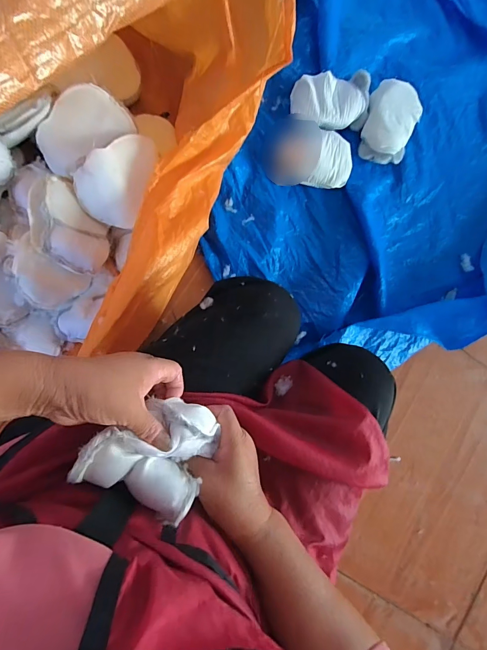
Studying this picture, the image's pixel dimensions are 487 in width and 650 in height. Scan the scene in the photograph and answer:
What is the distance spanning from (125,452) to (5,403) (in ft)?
0.34

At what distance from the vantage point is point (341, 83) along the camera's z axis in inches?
30.46

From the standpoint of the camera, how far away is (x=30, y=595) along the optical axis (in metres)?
0.18

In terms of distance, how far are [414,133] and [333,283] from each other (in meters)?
0.41

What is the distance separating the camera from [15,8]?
28.4cm

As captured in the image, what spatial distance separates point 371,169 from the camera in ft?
2.71

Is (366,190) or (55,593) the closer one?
(55,593)

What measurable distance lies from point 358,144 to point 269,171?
225 millimetres

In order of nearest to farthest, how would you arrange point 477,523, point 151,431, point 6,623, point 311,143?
point 6,623, point 151,431, point 311,143, point 477,523

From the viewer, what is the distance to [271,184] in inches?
31.51

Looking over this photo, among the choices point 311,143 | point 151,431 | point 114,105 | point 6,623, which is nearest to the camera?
point 6,623

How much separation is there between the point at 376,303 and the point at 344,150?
0.35m

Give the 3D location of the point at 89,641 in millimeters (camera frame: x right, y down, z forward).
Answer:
(-75, 153, 167)

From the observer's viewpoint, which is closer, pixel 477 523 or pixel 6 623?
pixel 6 623

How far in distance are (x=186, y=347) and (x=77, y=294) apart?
387mm

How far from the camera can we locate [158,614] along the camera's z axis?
19.2cm

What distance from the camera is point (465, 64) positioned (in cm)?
87.0

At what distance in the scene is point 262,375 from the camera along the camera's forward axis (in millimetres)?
441

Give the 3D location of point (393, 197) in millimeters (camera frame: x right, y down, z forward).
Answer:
(366, -311, 837)

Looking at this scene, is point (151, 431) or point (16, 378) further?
point (151, 431)

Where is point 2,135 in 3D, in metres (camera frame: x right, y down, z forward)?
(-0.420, -0.330, 0.600)

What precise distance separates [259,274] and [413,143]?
1.627ft

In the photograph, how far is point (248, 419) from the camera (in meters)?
0.38
